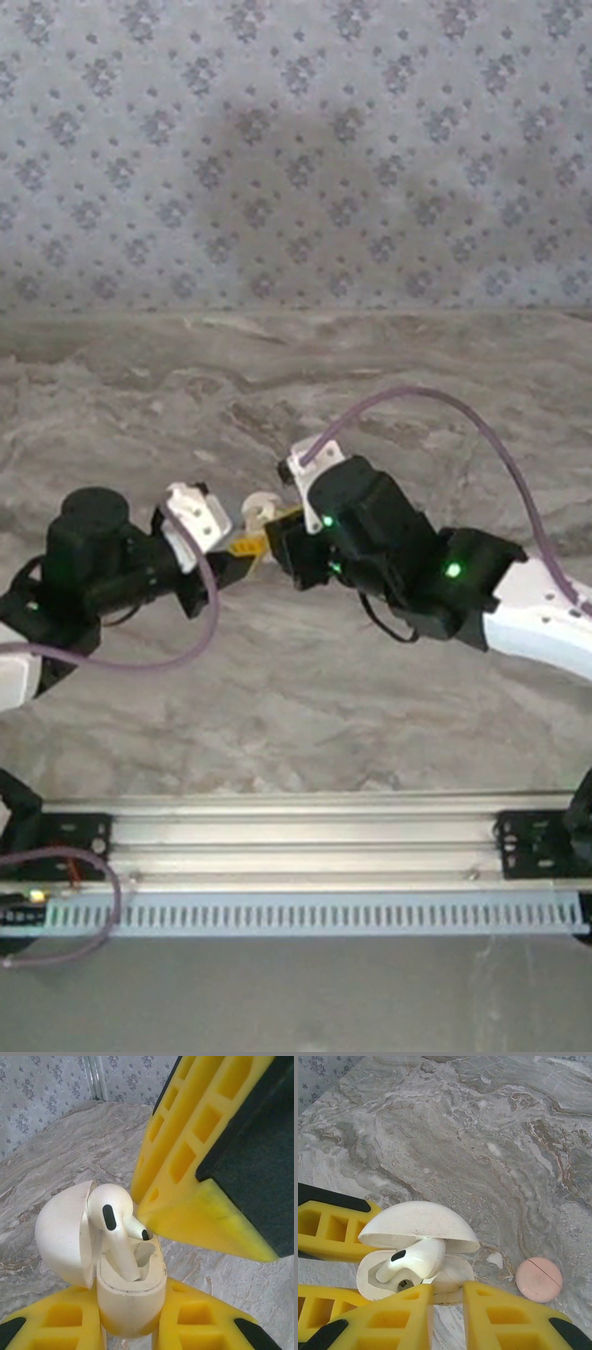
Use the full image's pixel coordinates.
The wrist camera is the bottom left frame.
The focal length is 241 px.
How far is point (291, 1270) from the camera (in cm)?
28.2
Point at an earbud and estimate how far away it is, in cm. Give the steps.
Pixel: (111, 1212)
Opposite edges: (98, 1186), (135, 1259)
Size in the image = √((135 - 98)² + (1259 - 1186)²) = 82 px
Real size ≈ 2.5 cm
Depth = focal length · real size / size in the image = 241 · 2.5 / 82 = 7.3 cm
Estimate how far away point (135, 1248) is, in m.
0.078
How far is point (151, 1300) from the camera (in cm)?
6.2
